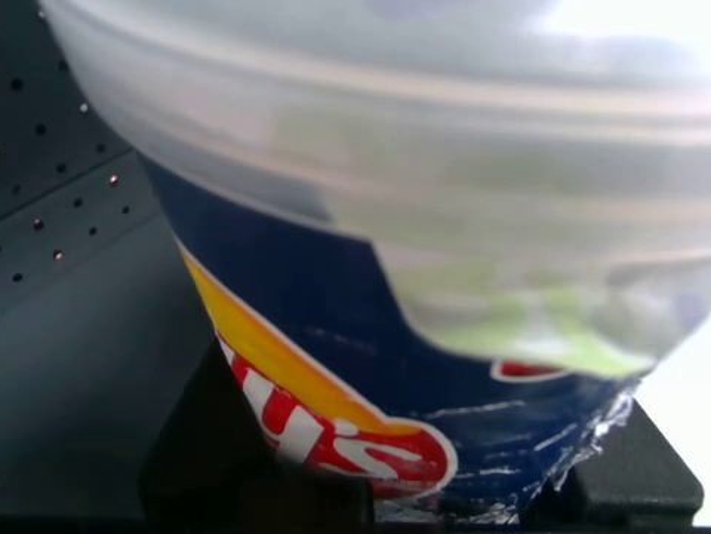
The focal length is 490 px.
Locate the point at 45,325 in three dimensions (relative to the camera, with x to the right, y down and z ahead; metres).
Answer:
(-0.194, 0.037, 0.296)

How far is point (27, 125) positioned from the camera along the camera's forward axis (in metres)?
0.241

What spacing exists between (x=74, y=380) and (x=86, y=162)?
5.25 inches

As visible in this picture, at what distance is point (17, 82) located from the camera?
23.1 cm

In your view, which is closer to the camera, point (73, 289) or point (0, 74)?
point (0, 74)

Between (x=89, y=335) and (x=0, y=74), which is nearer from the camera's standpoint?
(x=0, y=74)

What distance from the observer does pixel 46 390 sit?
0.295 meters

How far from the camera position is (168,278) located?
343 millimetres

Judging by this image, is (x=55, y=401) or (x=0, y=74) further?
(x=55, y=401)

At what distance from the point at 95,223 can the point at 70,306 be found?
5.6cm

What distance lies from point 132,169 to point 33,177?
0.060m

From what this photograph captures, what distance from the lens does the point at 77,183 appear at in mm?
279

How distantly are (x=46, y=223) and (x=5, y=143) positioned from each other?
5.3cm

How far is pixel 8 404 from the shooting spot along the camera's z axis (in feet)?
0.935

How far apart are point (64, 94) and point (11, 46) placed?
1.26 inches

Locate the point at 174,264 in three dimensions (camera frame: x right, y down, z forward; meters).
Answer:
(-0.132, -0.002, 0.349)

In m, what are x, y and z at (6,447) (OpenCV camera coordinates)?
(-0.195, 0.101, 0.263)

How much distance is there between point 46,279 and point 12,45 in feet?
0.444

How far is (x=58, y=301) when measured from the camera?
11.84 inches

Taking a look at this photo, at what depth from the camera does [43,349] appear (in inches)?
11.66

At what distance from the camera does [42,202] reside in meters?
0.267
